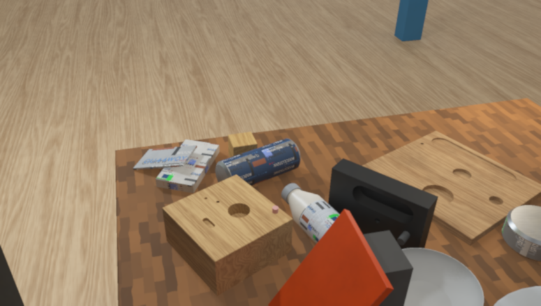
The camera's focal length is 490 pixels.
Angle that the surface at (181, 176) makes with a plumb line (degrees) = 90
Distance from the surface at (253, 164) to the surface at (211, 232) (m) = 0.17
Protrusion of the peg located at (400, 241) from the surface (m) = 0.02
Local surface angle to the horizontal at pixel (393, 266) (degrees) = 0
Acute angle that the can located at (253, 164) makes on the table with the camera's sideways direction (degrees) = 34
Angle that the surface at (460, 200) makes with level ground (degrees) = 0
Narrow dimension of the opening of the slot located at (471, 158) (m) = 0.04
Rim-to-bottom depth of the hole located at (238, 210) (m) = 0.02
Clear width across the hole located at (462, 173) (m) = 0.03
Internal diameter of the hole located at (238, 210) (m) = 0.03
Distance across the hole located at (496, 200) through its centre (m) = 0.02
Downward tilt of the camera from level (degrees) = 34
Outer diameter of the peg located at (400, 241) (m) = 0.01
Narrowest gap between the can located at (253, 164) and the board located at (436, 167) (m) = 0.10
